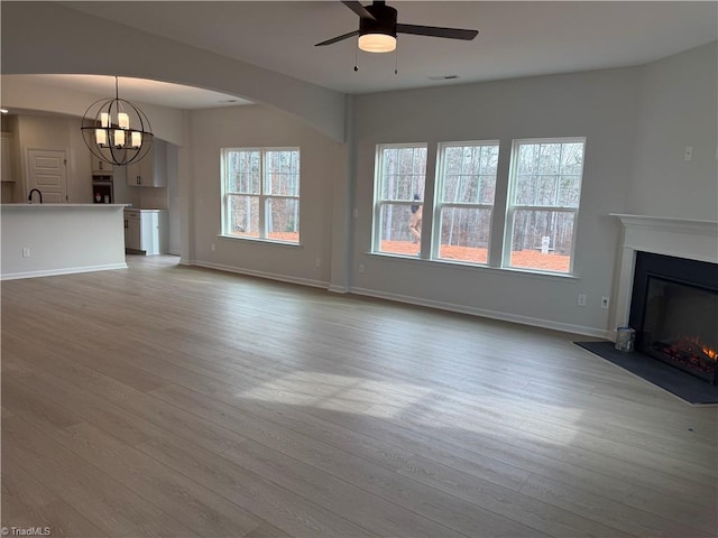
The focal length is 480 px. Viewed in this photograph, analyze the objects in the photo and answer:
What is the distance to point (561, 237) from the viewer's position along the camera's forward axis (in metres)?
5.30

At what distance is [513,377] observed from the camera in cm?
387

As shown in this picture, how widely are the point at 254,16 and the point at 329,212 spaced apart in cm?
361

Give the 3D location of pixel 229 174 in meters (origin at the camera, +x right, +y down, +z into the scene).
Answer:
(-2.24, -1.64, 8.28)

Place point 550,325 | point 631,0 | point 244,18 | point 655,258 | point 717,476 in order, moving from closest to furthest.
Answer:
point 717,476 → point 631,0 → point 244,18 → point 655,258 → point 550,325

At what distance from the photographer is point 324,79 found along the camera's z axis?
223 inches

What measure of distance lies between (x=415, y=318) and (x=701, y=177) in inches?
120

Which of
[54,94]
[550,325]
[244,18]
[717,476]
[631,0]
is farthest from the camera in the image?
[54,94]

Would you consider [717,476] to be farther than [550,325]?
No

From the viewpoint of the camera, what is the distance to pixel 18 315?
5.15 meters

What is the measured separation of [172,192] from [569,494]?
965cm

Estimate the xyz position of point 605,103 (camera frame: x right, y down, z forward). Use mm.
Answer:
(2494, -1676, 4859)

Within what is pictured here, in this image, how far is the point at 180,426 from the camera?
2896 millimetres

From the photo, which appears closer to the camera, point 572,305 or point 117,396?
point 117,396

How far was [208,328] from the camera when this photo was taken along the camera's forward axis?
4.92 metres

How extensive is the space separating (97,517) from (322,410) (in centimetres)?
142

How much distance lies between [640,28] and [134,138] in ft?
18.2

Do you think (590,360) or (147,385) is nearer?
(147,385)

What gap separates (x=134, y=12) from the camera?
371 centimetres

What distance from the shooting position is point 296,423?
299cm

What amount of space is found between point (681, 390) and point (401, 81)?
4186mm

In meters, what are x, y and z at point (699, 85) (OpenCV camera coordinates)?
(2.88, -1.55, 4.05)

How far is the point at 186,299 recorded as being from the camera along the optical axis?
20.1ft
